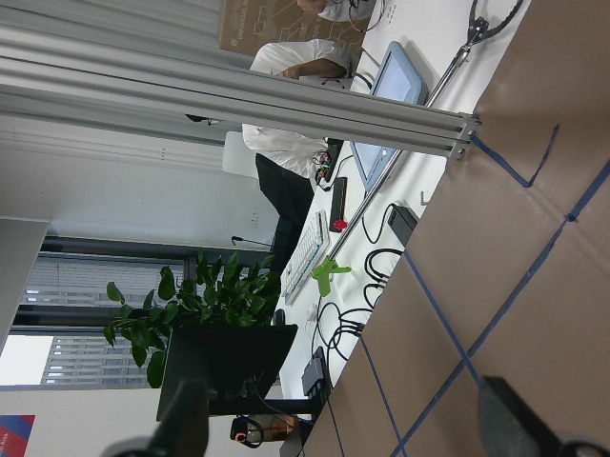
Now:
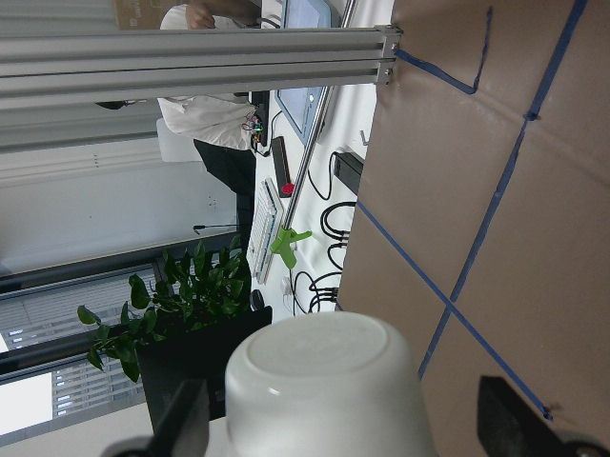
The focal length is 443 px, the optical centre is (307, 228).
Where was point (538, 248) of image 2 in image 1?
[552, 325]
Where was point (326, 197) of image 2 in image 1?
[373, 241]
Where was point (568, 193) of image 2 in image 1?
[587, 286]
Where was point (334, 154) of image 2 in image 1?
[391, 205]
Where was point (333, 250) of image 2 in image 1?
[368, 289]
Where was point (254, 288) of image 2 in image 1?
[279, 308]
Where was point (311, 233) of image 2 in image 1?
[350, 269]
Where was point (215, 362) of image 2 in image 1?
[234, 364]
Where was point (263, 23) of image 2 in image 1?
[356, 77]
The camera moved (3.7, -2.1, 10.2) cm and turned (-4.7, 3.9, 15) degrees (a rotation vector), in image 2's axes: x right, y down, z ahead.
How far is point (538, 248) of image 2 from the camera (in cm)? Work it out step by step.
Match in image 1: (552, 325)
Lens distortion: small
With the camera's turn undone = (552, 325) rotated by (4.7, -3.9, -15) degrees = (524, 226)
Parallax in y = 226 - 248 = -22 px
Pixels from centre = 226 - 228 = -2 px
Depth = (focal length · move down - pixels from centre · move ahead) / parallax = (443 · (-2.1) - (-2) · 10.2) / (-22) = (-930.3 - (-20.4)) / (-22) = -909.9 / (-22) = 41.4 cm
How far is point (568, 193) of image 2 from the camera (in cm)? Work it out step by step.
Match in image 1: (587, 286)
Lens distortion: small
With the camera's turn undone = (587, 286) rotated by (4.7, -3.9, -15) degrees = (547, 181)
Parallax in x = 547 - 568 = -21 px
Pixels from centre = 547 - 307 = 240 px
Depth = (focal length · move right - pixels from centre · move ahead) / parallax = (443 · 3.7 - 240 · 10.2) / (-21) = (1639.1 - 2448) / (-21) = -808.9 / (-21) = 38.5 cm
